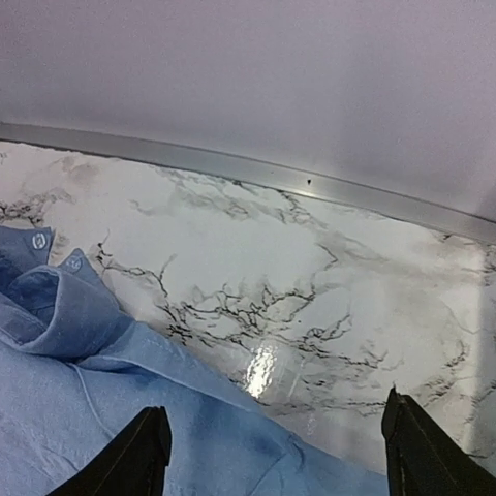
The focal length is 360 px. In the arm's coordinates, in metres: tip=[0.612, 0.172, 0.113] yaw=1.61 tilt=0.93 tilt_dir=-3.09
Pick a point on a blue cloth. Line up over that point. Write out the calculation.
Blue cloth: pixel (50, 369)
Spot straight below the gripper: (270, 421)
Error right in the image ≈ -0.095 m
Error up in the image ≈ 0.016 m
Image right, in the arm's axes = (cos(yaw), sin(yaw)) = (cos(1.61), sin(1.61)) = (-0.039, 0.999)
Image up, in the arm's axes = (-sin(yaw), cos(yaw)) = (-0.999, -0.039)
Move = error right * image right + error up * image up = -0.095 * (-0.039, 0.999) + 0.016 * (-0.999, -0.039) = (-0.012, -0.096) m
Target = tip + move = (0.612, 0.172) + (-0.012, -0.096) = (0.600, 0.076) m
Length of the move = sqrt((-0.012)^2 + (-0.096)^2) = 0.097 m
Lined up already (within 0.02 m)? 0.097 >= 0.02, so no
